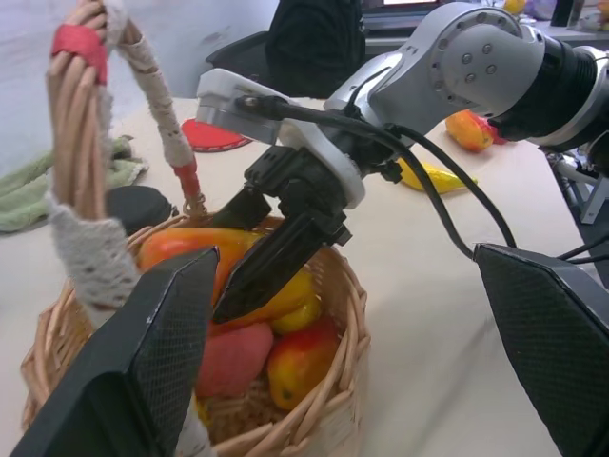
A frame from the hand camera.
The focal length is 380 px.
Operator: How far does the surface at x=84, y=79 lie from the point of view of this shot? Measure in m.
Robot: 0.118 metres.
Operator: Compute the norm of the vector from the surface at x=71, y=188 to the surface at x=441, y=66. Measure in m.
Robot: 0.201 metres.
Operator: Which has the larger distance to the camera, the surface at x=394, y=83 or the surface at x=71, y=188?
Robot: The surface at x=394, y=83.
